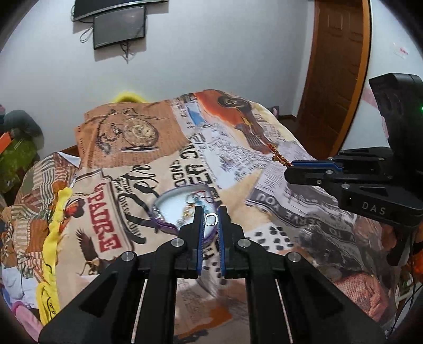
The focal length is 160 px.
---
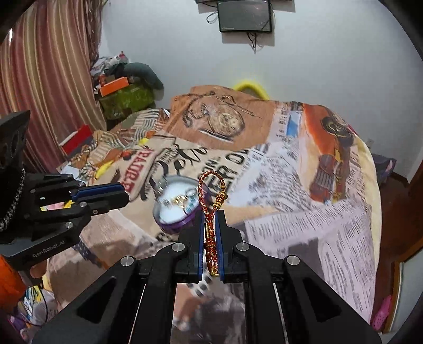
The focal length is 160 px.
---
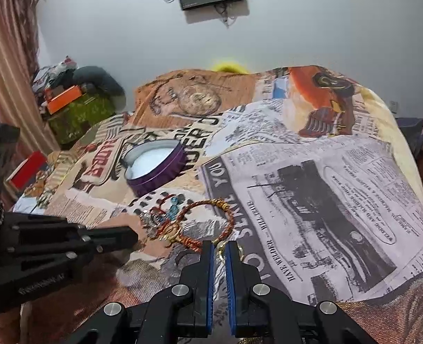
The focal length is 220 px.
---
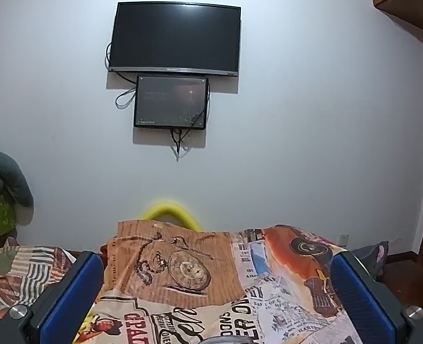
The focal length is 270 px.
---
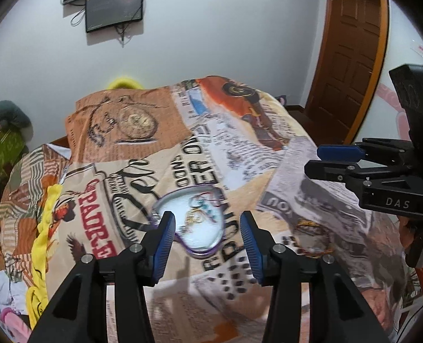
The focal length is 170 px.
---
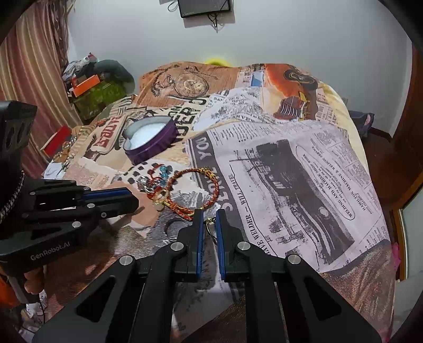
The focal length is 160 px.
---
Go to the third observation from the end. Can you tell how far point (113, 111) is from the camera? 148.8 centimetres
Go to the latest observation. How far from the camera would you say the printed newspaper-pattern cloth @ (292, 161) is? 19.9 centimetres
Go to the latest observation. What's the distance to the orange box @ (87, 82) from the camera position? 101.8 centimetres
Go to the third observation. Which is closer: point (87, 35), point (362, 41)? Point (362, 41)
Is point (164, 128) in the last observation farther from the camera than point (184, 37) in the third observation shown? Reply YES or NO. NO
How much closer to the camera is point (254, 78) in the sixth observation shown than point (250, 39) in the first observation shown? 56.9 centimetres
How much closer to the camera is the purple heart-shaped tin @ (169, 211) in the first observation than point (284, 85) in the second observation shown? 80.9 centimetres
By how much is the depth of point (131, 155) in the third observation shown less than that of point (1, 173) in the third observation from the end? 87.9 centimetres
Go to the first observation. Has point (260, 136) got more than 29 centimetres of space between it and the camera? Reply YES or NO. YES
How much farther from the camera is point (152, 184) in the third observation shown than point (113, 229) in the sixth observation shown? 16.4 centimetres
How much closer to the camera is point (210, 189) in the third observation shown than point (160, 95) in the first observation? 100.1 centimetres
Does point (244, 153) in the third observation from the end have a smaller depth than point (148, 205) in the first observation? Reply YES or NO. NO
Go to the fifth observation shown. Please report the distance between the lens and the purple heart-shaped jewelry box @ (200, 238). 20.5 centimetres
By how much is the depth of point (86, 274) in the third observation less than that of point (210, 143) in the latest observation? 6.5 centimetres
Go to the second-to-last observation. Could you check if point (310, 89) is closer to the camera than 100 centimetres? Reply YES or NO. NO
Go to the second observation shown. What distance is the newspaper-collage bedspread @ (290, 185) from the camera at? 27.1 centimetres
